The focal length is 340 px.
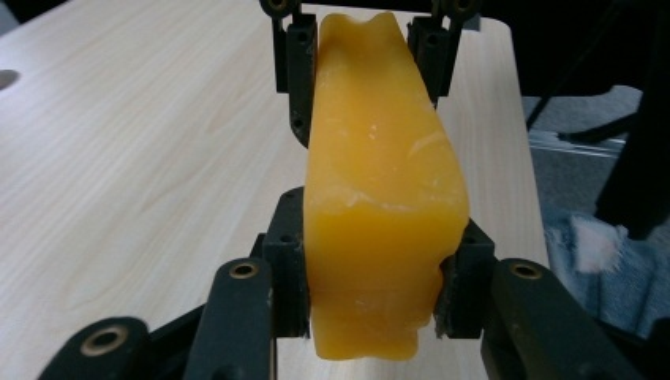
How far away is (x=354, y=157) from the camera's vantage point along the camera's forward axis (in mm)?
74

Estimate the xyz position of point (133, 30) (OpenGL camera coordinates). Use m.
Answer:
(-0.245, 0.193, -0.413)

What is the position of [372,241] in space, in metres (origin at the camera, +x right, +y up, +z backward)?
(0.007, -0.010, -0.069)

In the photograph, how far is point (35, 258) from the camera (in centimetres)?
21.0

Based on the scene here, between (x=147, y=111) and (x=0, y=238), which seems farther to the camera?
(x=147, y=111)

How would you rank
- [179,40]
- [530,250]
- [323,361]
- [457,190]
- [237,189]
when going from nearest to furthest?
[457,190] < [323,361] < [530,250] < [237,189] < [179,40]

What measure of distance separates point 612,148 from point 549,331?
134.1 centimetres

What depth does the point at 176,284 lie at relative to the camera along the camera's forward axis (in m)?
0.199

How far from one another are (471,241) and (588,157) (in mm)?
1303

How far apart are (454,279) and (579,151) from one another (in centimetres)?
128.3

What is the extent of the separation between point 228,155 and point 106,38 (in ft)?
0.892

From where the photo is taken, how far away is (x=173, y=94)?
12.76 inches

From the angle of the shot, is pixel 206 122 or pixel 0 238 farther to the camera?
pixel 206 122

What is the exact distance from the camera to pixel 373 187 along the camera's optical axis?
0.068m

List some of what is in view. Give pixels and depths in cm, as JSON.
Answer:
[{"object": "yellow block", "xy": [380, 206], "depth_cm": 6.5}]

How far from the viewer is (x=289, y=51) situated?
0.093 meters

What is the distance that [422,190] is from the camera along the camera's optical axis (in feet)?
0.220

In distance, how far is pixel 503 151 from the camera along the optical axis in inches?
10.52
